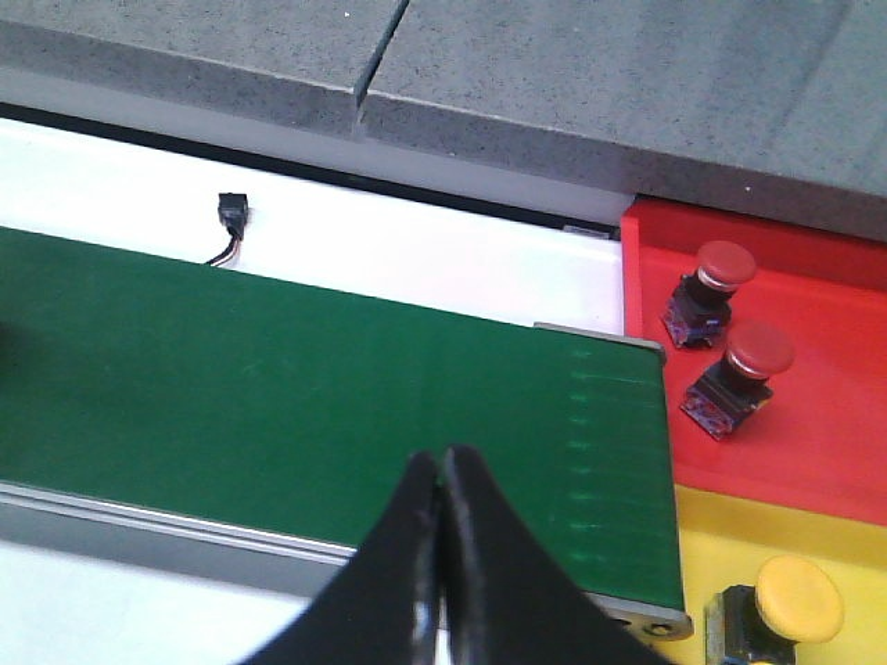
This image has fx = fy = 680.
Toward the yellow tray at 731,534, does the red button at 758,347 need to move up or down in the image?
down
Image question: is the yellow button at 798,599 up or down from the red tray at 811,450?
down
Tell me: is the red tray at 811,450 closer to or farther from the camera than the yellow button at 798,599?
farther
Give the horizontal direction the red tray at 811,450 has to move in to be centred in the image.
left
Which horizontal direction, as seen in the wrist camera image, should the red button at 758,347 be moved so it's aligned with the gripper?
left
